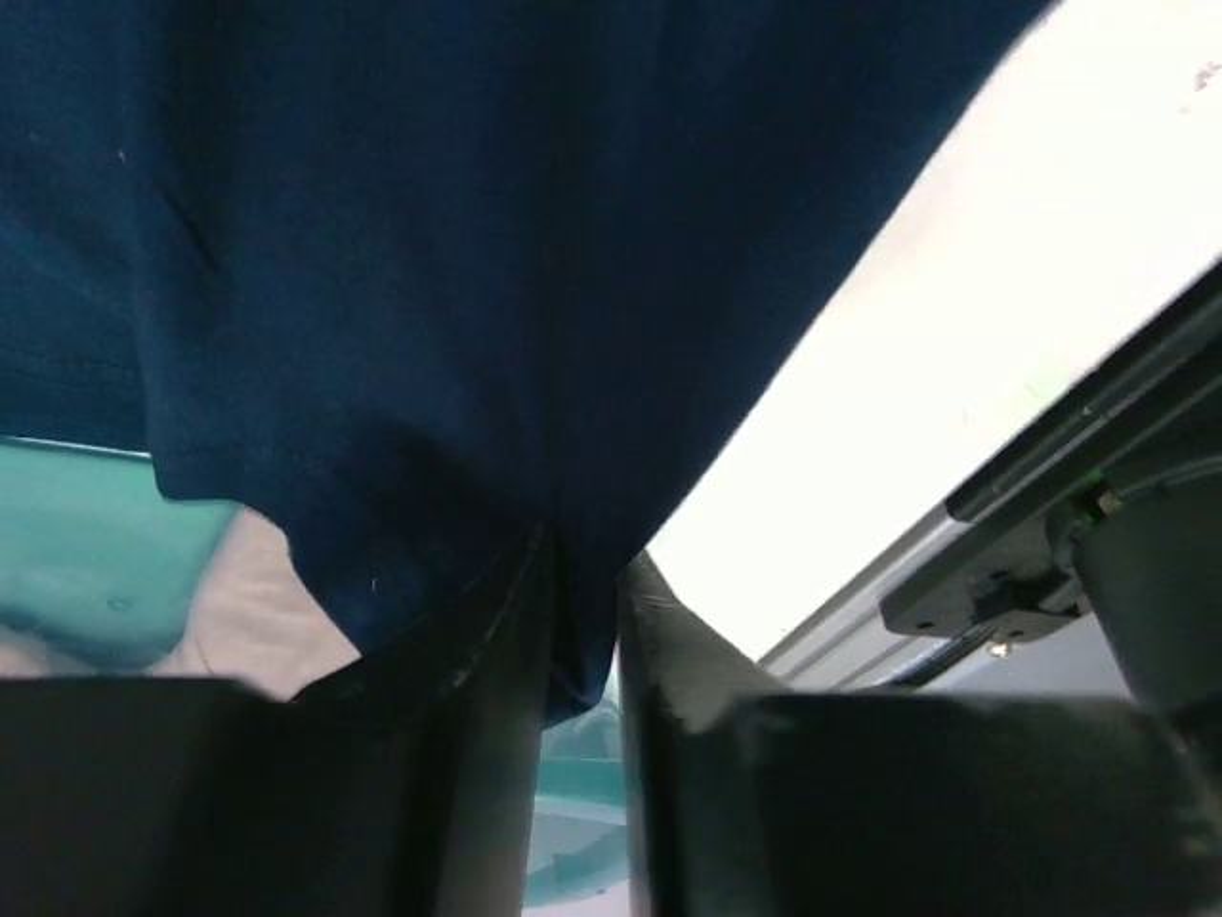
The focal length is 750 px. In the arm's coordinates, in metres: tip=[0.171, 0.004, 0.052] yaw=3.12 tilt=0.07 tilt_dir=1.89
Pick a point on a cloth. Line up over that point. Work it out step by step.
Cloth: at (426, 277)
Spot straight below the gripper: (581, 553)
Offset right in the picture ~ -0.029 m
Offset up in the picture ~ 0.037 m
Picture right, in the arm's axes = (cos(yaw), sin(yaw)) = (cos(3.12), sin(3.12)) = (-1.000, 0.022)
Picture up, in the arm's axes = (-sin(yaw), cos(yaw)) = (-0.022, -1.000)
Move = offset right * picture right + offset up * picture up = -0.029 * (-1.000, 0.022) + 0.037 * (-0.022, -1.000) = (0.028, -0.038) m
Goal = tip + move = (0.171, 0.004) + (0.028, -0.038) = (0.199, -0.034) m
Length of the move = sqrt(0.028**2 + (-0.038)**2) = 0.047 m
Lined up to begin with (within 0.02 m)? 0.047 >= 0.02, so no
